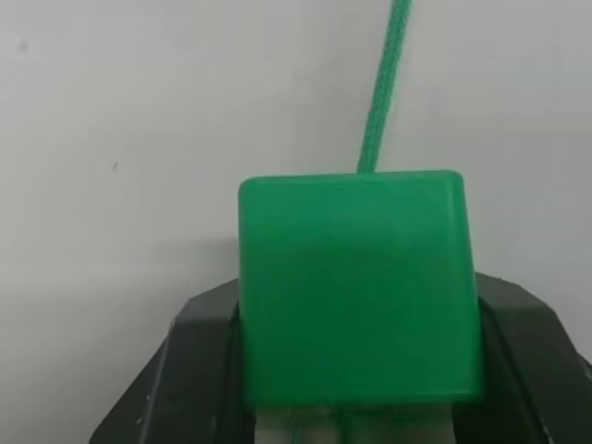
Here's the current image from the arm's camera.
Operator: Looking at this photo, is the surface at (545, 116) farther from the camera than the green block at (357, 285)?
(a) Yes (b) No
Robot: (a) Yes
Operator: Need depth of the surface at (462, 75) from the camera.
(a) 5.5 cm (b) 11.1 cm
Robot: (b) 11.1 cm
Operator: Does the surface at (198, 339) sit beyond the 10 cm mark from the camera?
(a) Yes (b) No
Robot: (b) No
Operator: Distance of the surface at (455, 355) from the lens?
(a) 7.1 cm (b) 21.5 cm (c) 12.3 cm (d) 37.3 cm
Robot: (a) 7.1 cm
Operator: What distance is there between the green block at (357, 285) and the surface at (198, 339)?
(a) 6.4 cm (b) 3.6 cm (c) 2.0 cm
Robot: (c) 2.0 cm
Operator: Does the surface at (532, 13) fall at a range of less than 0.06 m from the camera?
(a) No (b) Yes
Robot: (a) No
